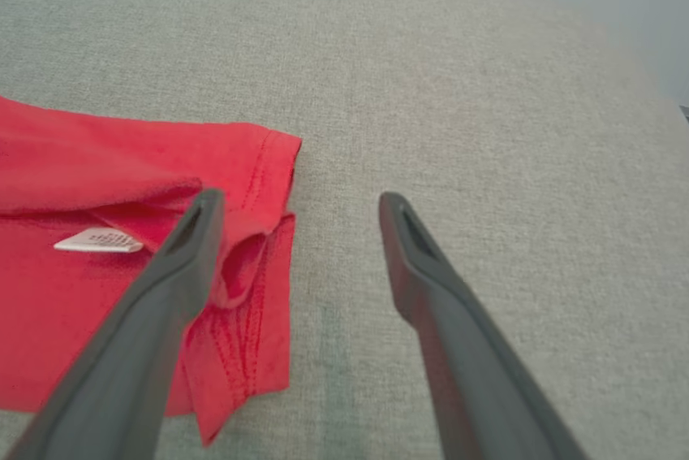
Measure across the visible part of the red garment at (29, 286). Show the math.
True span ≈ 13.4 cm
Opposite edges: (13, 409), (53, 110)
Span in the image = √((53 - 13)² + (409 - 110)²) = 302 px
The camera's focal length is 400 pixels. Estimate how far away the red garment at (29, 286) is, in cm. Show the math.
Depth = focal length × true span / span in the image = 400 × 13.4 / 302 = 17.7 cm
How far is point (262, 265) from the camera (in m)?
0.165
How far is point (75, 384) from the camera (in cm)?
5.7
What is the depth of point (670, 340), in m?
0.169
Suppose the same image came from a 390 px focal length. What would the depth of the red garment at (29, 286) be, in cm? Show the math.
Depth = focal length × true span / span in the image = 390 × 13.4 / 302 = 17.3 cm
